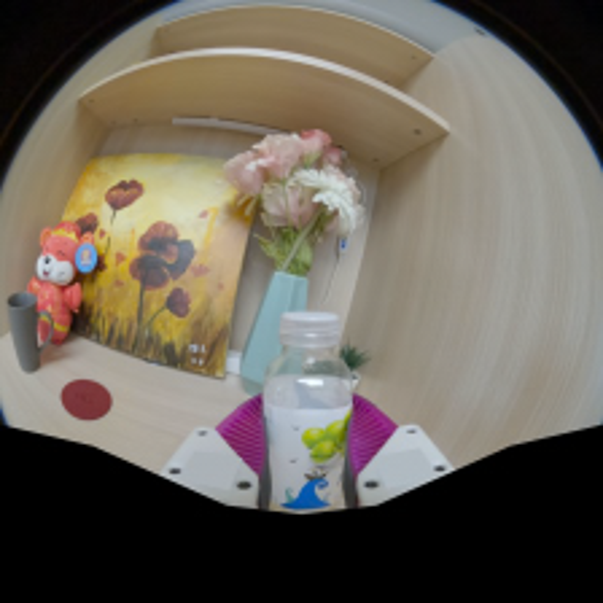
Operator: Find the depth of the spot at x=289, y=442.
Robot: 10.7 centimetres
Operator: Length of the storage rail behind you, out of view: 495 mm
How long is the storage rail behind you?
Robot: The storage rail behind me is 495 mm long.
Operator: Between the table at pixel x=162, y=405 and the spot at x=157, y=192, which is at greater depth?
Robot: the spot at x=157, y=192
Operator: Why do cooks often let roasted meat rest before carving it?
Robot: Resting lets the juices settle back through the meat, so less runs out when it is cut.
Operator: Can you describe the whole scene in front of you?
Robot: A clear bottle with a white cap and a label showing green fruit is between my purple-padded gripper fingers. Behind it is a pale wood surface with a light teal vase of pink and white flowers, a yellow painting of dark red flowers, a reddish teddy bear, a grey cup and a dark red round disc. Pale wooden shelves run across the top, and a pale wood panel is on the right.
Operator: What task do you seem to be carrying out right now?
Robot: I seem to be gripping a clear plastic bottle, perhaps to move it or put it down.
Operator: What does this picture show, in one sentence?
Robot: It shows a gripper around a clear bottle in front of a pale wooden desk area decorated with flowers in a vase, a painting and a toy bear.
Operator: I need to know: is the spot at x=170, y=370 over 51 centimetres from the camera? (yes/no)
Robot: no
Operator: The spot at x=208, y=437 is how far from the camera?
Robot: 8.9 centimetres
